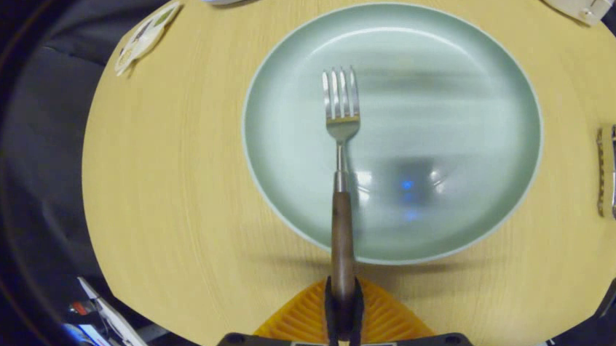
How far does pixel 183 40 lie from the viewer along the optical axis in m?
0.242

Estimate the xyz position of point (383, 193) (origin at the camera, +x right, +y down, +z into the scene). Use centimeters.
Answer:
(4.9, 1.5, 14.6)

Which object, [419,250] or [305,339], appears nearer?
[305,339]

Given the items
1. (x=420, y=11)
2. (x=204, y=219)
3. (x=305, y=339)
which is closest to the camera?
(x=305, y=339)

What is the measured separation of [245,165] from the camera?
18.7cm

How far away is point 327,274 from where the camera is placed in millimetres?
160

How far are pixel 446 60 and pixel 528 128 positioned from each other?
3.37 inches

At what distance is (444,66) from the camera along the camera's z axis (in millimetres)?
137

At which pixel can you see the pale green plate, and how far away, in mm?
(282,59), 161 mm

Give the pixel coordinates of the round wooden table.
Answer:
[166, 190]

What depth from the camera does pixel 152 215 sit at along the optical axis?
0.741ft

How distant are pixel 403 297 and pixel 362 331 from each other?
0.276 ft

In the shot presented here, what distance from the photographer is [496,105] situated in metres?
0.122

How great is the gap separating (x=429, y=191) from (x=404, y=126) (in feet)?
0.174

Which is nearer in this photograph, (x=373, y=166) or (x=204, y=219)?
(x=373, y=166)

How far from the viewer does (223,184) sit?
0.192 meters

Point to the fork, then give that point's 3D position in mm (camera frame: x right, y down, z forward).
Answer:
(341, 153), at (21, -14, 147)

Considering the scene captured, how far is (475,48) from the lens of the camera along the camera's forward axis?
0.121 metres

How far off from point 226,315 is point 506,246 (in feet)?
0.878

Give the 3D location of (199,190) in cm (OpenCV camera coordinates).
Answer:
(-10.1, 1.8, 20.1)
